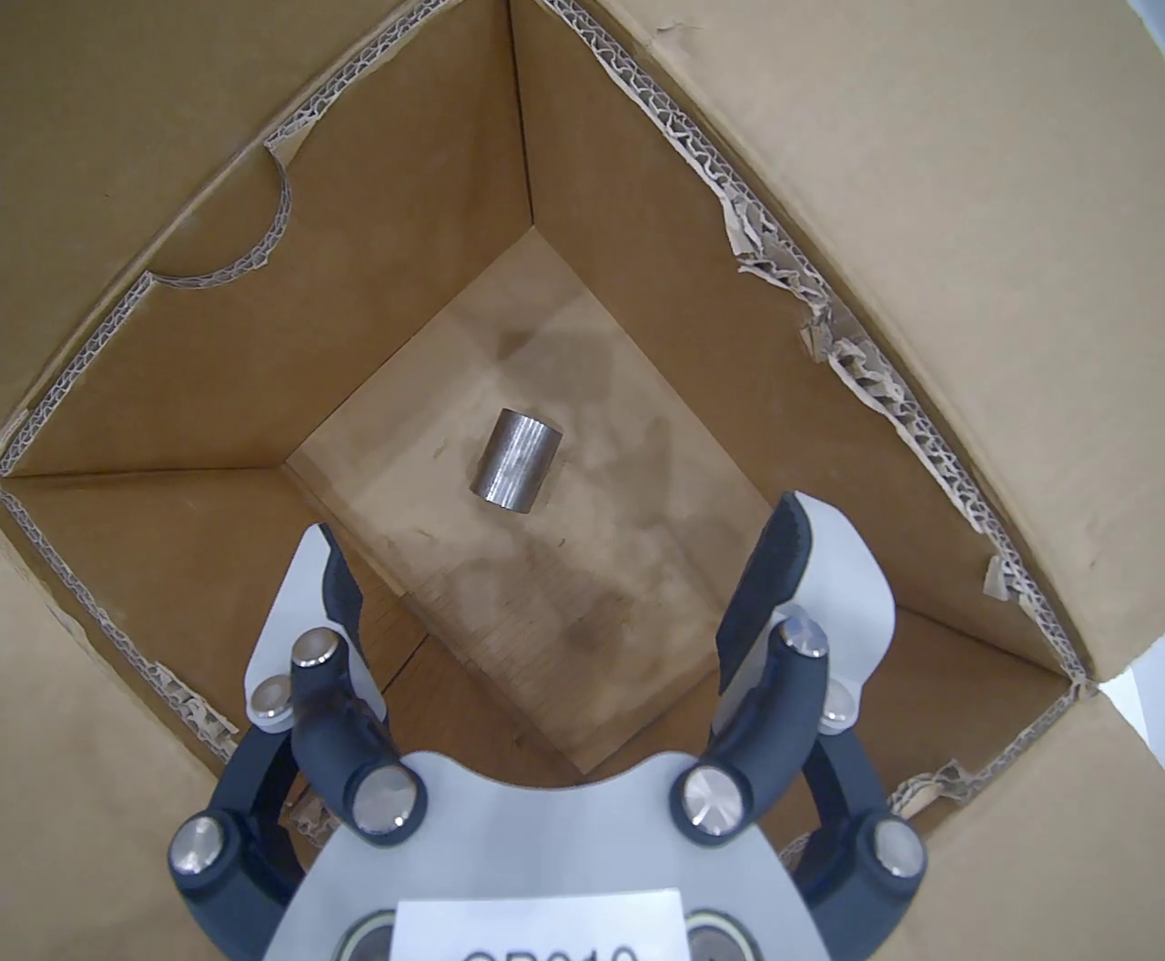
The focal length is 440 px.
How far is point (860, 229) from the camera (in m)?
0.12
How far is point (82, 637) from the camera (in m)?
0.13
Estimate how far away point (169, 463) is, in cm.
19.2
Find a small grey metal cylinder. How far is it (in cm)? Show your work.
Position in the image: (516, 458)
Endpoints: (496, 505), (534, 418)
Size in pixels = √((534 − 496)² + (505 − 418)²) = 95 px
Physical size ≈ 5.3 cm
Distance = focal length × physical size / size in pixels = 440 × 5.3 / 95 = 24.5 cm
